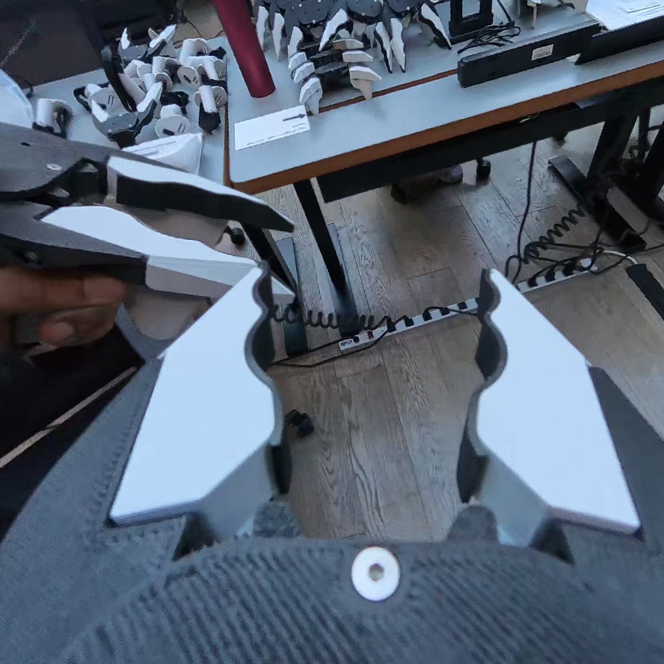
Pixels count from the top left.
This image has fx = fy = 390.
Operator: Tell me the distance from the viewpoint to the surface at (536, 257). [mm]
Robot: Roughly 1317 millimetres.
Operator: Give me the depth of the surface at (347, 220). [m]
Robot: I'd say 1.690 metres.
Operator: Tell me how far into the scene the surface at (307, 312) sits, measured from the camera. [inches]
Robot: Close to 57.8 inches.
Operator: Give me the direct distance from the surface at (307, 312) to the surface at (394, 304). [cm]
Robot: That's roughly 32.0 centimetres.
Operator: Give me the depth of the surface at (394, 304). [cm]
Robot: I'd say 140.4 centimetres.
